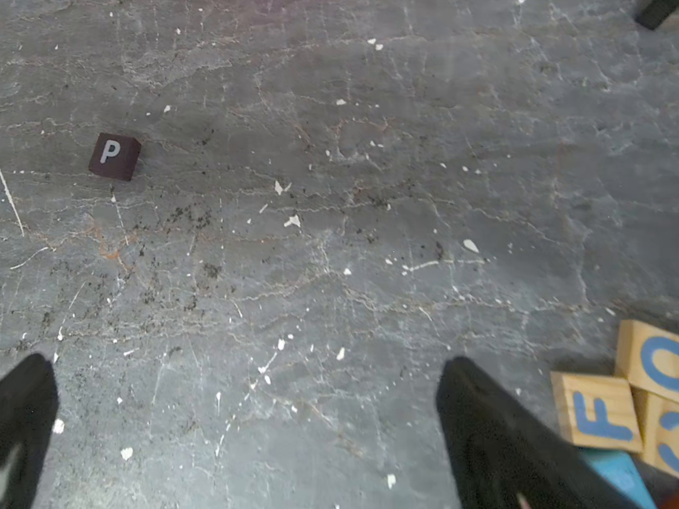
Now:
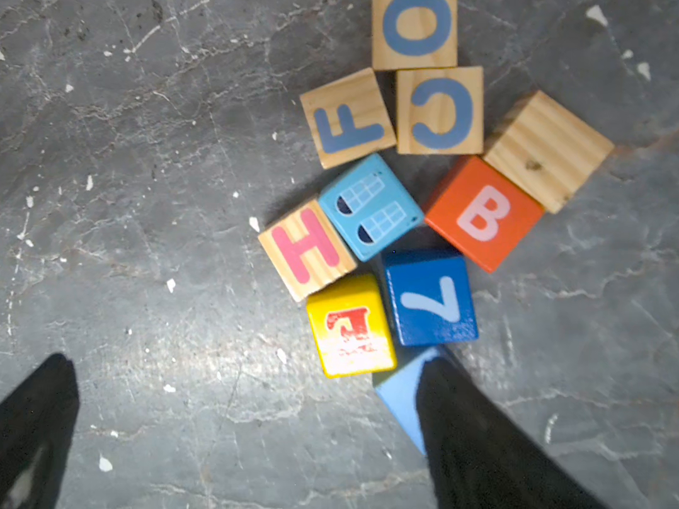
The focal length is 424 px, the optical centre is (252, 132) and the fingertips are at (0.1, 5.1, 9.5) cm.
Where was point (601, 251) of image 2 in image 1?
out of view
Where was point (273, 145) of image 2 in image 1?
[516, 398]
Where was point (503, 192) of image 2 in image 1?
out of view
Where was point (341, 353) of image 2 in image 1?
out of view
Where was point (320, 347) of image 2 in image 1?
out of view
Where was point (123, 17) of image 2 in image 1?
[409, 242]
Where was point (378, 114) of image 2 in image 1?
[629, 420]
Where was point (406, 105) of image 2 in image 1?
[654, 423]
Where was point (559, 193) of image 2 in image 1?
out of view
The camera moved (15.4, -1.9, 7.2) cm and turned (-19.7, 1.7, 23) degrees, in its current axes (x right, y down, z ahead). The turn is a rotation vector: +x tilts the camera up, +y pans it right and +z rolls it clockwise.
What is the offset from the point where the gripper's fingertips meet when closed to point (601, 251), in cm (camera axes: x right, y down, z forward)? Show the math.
Same point in image 1: out of view, so can't triangulate
Depth by eye ≈ 15.9 cm
Right of the camera ≈ 13.2 cm
Down from the camera ≈ 4.2 cm
Offset = (right, down, depth) - fingertips = (13.2, 4.2, 15.9) - (0.1, 5.1, 9.5) = (13.1, -0.9, 6.4) cm
If I closed now, would that point be between the fingertips? no
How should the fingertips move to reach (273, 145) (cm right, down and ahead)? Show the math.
Same point in image 1: (516, 398)
Lens distortion: small
Corrected for the turn = (516, 398) rotated by (19.7, -1.7, -23) degrees = (521, 124)
Disparity in x = 521 - 273 = 248 px
Pixels from centre = 521 - 252 = 269 px
Depth = (focal length × move right - pixels from centre × move ahead) / disparity = (424 × 15.4 - 269 × 7.2) / 248 = (6529.6 - 1936.8) / 248 = 4592.8 / 248 = 18.5 cm
Right of the camera = (x - centre x) × depth / focal length = (273 - 252) × 18.5 / 424 = 0.9 cm
Down from the camera = (y - centre y) × depth / focal length = (145 - 132) × 18.5 / 424 = 0.6 cm
Offset = (right, down, depth) - fingertips = (0.9, 0.6, 18.5) - (0.1, 5.1, 9.5) = (0.8, -4.5, 9.0) cm
If I closed now, would that point be between the fingertips? no
